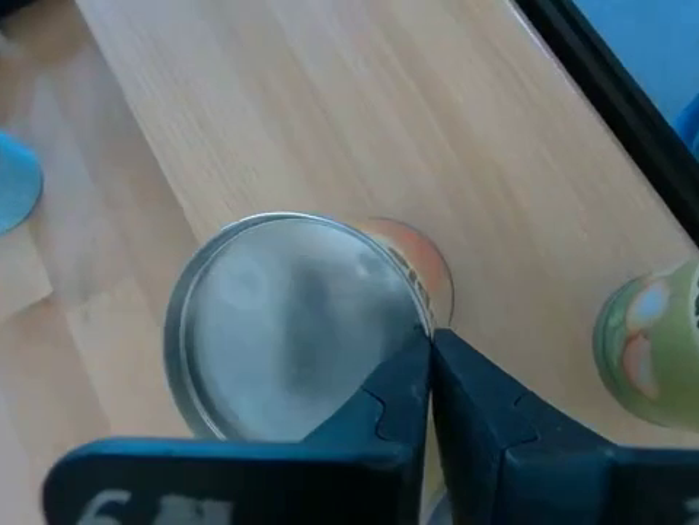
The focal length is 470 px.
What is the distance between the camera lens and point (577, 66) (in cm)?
26.9

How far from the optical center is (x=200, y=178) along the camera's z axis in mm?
239

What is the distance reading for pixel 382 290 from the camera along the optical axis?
0.120 metres

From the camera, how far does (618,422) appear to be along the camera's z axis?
0.637 feet

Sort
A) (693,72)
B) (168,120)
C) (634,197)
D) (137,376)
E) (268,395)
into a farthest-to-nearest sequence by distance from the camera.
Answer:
1. (693,72)
2. (137,376)
3. (168,120)
4. (634,197)
5. (268,395)

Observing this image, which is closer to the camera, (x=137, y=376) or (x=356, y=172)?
(x=356, y=172)

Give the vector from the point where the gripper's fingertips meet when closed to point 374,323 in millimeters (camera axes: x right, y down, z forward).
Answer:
(-11, -5, 13)

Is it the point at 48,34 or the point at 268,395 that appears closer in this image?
the point at 268,395

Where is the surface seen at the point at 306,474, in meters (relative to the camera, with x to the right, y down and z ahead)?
(-0.003, 0.016, 0.035)

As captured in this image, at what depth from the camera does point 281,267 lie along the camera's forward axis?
0.125 metres

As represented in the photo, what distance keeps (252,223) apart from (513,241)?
5.45 inches

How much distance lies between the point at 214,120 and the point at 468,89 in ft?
0.424

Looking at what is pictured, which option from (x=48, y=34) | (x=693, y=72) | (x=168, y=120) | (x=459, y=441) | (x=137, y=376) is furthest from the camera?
(x=693, y=72)

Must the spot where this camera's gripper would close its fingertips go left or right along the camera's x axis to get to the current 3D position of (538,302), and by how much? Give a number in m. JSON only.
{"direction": "right", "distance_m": 0.068}

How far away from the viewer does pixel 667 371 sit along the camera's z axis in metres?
0.143

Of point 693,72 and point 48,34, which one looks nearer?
point 48,34

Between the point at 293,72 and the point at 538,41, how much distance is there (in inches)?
5.01

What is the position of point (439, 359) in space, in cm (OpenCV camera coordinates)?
(1.7, 1.8, 8.8)

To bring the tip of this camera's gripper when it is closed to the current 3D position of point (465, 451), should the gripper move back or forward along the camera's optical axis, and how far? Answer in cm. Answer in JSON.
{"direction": "back", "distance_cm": 3.4}

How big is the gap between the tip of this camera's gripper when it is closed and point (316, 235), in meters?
0.040

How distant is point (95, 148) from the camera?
0.300 metres

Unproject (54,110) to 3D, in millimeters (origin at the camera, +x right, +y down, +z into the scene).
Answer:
(-185, -96, 309)

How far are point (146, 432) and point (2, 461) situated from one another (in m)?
0.081

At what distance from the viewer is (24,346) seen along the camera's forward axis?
0.279 m

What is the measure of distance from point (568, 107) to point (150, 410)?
0.270 m

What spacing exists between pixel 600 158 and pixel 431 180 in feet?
0.271

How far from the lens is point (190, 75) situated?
9.92 inches
